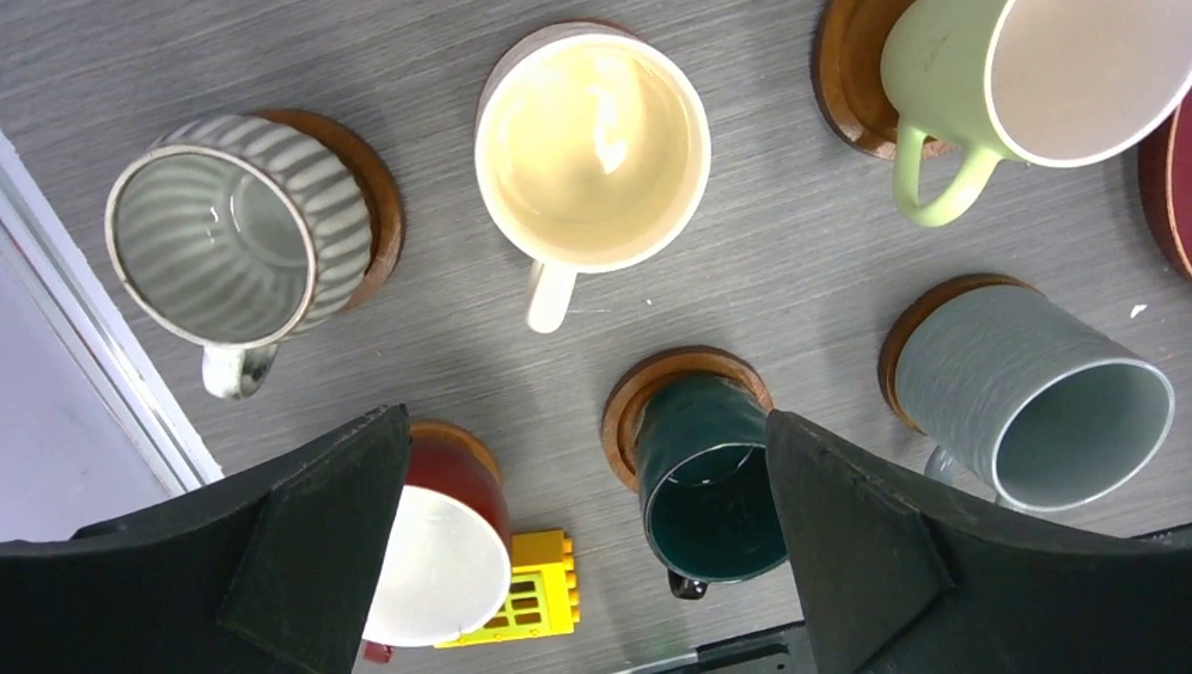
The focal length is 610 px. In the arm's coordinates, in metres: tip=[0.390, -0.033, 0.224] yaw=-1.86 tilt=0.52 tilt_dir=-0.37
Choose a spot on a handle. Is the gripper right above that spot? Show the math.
Handle: at (553, 280)
Going straight down, the gripper lands at: (575, 284)
Gap right in the picture ≈ -0.009 m
Gap up in the picture ≈ 0.003 m
Picture right, in the arm's axes = (cos(yaw), sin(yaw)) = (cos(-1.86), sin(-1.86)) = (-0.285, -0.958)
Picture up, in the arm's axes = (-sin(yaw), cos(yaw)) = (0.958, -0.285)
Move = gap right × picture right + gap up × picture up = -0.009 × (-0.285, -0.958) + 0.003 × (0.958, -0.285) = (0.005, 0.008) m
Goal = tip + move = (0.390, -0.033) + (0.005, 0.008) = (0.395, -0.025) m
Length of the move = √(0.005² + 0.008²) = 0.009 m
Lined up (within 0.02 m)? 0.009 < 0.02, so yes
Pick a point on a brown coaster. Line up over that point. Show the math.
Brown coaster: at (685, 361)
Going straight down, the gripper lands at: (575, 284)
Gap right in the picture ≈ 0.066 m
Gap up in the picture ≈ -0.069 m
Picture right, in the arm's axes = (cos(yaw), sin(yaw)) = (cos(-1.86), sin(-1.86)) = (-0.285, -0.958)
Picture up, in the arm's axes = (-sin(yaw), cos(yaw)) = (0.958, -0.285)
Move = gap right × picture right + gap up × picture up = 0.066 × (-0.285, -0.958) + (-0.069) × (0.958, -0.285) = (-0.085, -0.044) m
Goal = tip + move = (0.390, -0.033) + (-0.085, -0.044) = (0.305, -0.077) m
Length of the move = √((-0.085)² + (-0.044)²) = 0.096 m
Lined up before moving (within 0.02 m)? 0.096 ≥ 0.02, so no
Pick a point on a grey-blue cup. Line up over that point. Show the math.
Grey-blue cup: at (987, 393)
Going straight down, the gripper lands at: (575, 284)
Gap right in the picture ≈ 0.204 m
Gap up in the picture ≈ -0.059 m
Picture right, in the arm's axes = (cos(yaw), sin(yaw)) = (cos(-1.86), sin(-1.86)) = (-0.285, -0.958)
Picture up, in the arm's axes = (-sin(yaw), cos(yaw)) = (0.958, -0.285)
Move = gap right × picture right + gap up × picture up = 0.204 × (-0.285, -0.958) + (-0.059) × (0.958, -0.285) = (-0.115, -0.179) m
Goal = tip + move = (0.390, -0.033) + (-0.115, -0.179) = (0.275, -0.212) m
Length of the move = √((-0.115)² + (-0.179)²) = 0.213 m
Lined up before moving (within 0.02 m)? 0.213 ≥ 0.02, so no
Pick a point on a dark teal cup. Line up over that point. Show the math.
Dark teal cup: at (709, 518)
Going straight down, the gripper lands at: (575, 284)
Gap right in the picture ≈ 0.080 m
Gap up in the picture ≈ -0.158 m
Picture right, in the arm's axes = (cos(yaw), sin(yaw)) = (cos(-1.86), sin(-1.86)) = (-0.285, -0.958)
Picture up, in the arm's axes = (-sin(yaw), cos(yaw)) = (0.958, -0.285)
Move = gap right × picture right + gap up × picture up = 0.080 × (-0.285, -0.958) + (-0.158) × (0.958, -0.285) = (-0.174, -0.032) m
Goal = tip + move = (0.390, -0.033) + (-0.174, -0.032) = (0.216, -0.065) m
Length of the move = √((-0.174)² + (-0.032)²) = 0.177 m
Lined up before moving (within 0.02 m)? 0.177 ≥ 0.02, so no
